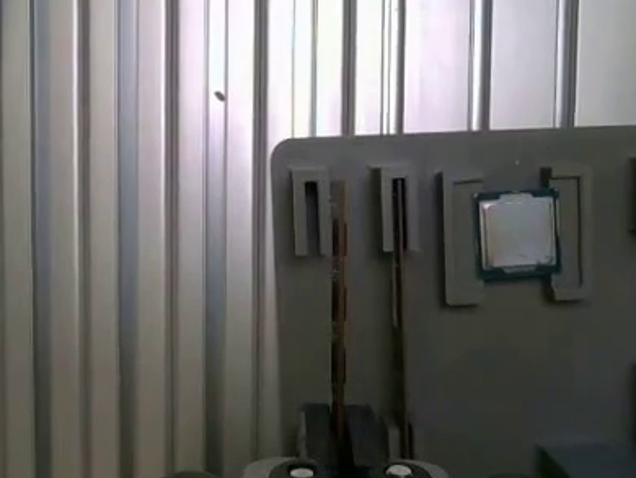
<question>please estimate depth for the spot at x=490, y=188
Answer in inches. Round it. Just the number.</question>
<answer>11</answer>
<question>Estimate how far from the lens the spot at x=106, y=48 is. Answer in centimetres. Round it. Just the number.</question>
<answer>28</answer>
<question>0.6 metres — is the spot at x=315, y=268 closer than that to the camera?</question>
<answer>yes</answer>
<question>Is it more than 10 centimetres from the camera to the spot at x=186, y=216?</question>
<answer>yes</answer>
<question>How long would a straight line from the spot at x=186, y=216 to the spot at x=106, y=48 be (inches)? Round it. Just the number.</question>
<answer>3</answer>
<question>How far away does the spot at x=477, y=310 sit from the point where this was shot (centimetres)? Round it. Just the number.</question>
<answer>29</answer>
